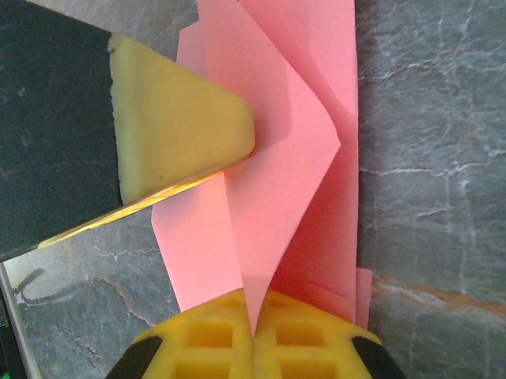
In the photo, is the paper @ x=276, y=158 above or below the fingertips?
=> above
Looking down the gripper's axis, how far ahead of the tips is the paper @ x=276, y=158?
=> 1.7 cm
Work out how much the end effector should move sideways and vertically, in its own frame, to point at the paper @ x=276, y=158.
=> 0.6 cm to the right and 4.0 cm up
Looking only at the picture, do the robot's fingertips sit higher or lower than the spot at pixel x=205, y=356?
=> higher
